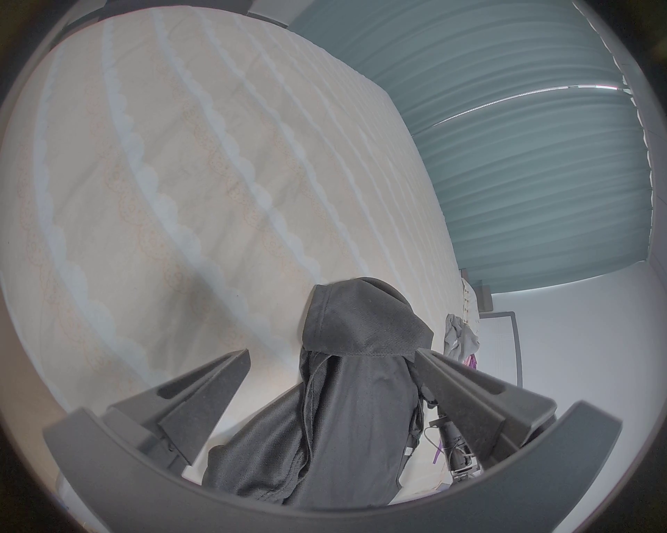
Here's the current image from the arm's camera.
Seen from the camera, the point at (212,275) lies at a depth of 113 mm.
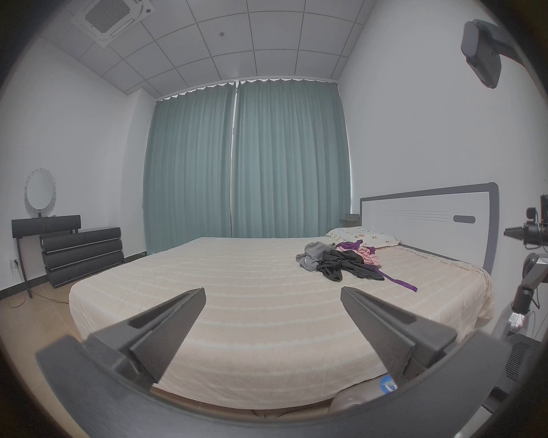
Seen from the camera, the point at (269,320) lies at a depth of 377 mm.
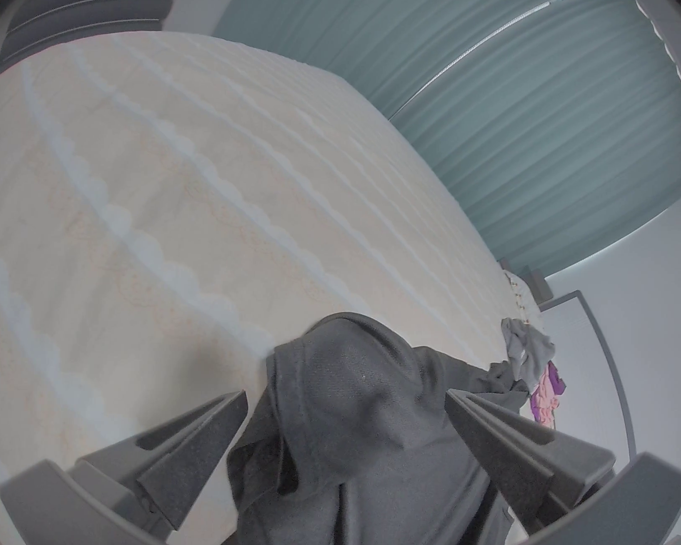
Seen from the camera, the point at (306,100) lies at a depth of 362 mm.
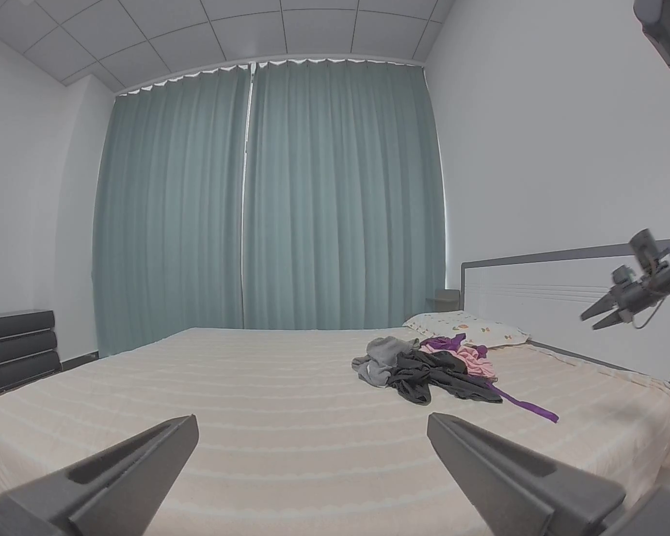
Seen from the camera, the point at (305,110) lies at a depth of 2076 mm.
